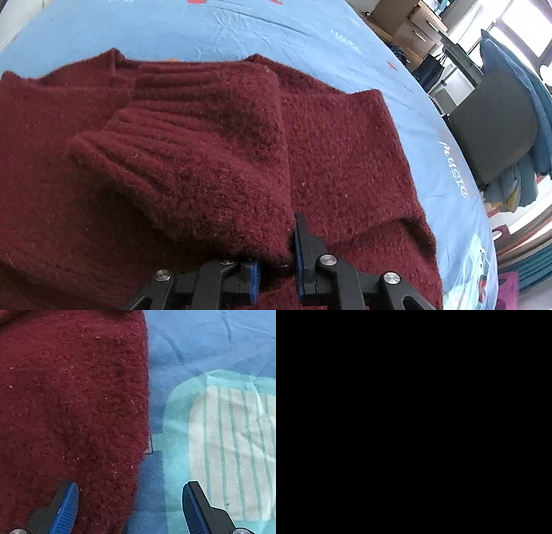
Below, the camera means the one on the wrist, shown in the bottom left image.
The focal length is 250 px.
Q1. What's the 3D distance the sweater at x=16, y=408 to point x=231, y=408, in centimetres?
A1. 14.4 cm

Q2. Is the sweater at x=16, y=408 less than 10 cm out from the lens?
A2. no

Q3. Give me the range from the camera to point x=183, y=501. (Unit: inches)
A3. 4.4 in

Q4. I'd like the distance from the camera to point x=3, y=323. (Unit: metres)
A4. 0.223 m

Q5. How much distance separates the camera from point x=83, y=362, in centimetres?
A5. 16.6 cm

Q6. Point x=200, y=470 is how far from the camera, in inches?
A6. 5.4 in

